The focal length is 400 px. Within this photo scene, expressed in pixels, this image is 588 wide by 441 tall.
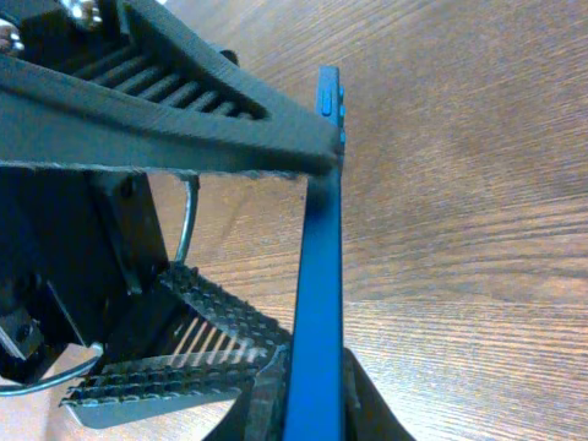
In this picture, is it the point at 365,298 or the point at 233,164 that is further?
the point at 365,298

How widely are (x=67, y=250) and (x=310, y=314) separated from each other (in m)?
0.088

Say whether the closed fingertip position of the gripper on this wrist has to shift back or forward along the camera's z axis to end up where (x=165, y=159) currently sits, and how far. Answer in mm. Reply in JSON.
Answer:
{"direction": "back", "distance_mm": 24}

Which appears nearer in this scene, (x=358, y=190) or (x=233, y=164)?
(x=233, y=164)

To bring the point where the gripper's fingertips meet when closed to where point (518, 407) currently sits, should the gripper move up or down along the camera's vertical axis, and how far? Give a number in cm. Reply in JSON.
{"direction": "down", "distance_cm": 4.7}

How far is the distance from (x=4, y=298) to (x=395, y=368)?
7.19 inches

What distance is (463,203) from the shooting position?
8.02 inches

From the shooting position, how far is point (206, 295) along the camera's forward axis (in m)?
0.160

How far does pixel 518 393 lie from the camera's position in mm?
169

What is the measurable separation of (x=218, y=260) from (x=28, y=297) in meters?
0.262

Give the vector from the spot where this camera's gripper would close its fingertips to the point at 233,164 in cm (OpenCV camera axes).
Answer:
(-1.6, -4.5, -2.1)

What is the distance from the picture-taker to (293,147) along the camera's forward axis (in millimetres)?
78

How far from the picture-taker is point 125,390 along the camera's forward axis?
0.135 m

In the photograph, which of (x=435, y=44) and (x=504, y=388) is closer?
(x=504, y=388)

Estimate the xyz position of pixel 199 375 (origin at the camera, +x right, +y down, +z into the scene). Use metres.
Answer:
(-0.032, 0.053, 0.137)

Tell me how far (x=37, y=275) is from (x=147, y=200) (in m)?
0.051

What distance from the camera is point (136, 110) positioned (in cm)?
7.2

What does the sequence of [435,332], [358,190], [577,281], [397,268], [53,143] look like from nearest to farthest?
1. [53,143]
2. [577,281]
3. [435,332]
4. [397,268]
5. [358,190]

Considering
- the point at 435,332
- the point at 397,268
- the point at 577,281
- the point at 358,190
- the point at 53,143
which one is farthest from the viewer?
the point at 358,190

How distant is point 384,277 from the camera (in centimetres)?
23.3

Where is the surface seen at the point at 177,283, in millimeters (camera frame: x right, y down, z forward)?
(-48, 26, 166)

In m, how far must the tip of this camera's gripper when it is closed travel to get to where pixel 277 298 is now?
0.209

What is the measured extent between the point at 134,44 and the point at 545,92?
0.182 m

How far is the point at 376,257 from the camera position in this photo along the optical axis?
24.0cm

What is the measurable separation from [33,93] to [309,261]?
0.183ft

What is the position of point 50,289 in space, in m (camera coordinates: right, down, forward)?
(-0.072, 0.021, 0.121)

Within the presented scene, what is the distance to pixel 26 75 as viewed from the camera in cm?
6.9
